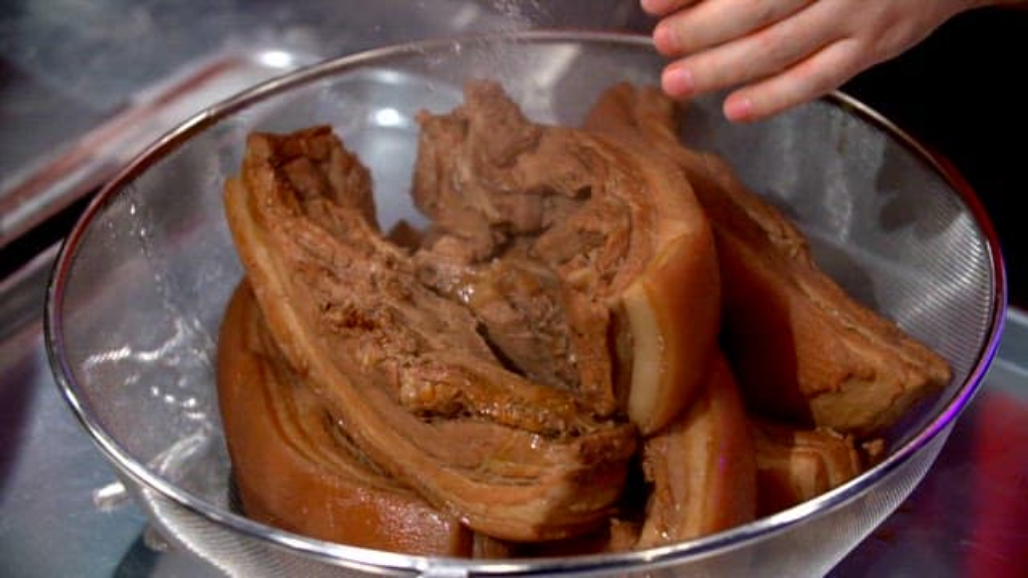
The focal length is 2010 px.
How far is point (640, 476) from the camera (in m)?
0.763
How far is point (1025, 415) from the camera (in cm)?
91.7
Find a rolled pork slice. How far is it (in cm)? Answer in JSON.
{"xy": [412, 358], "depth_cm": 77.0}
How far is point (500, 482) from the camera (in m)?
0.742
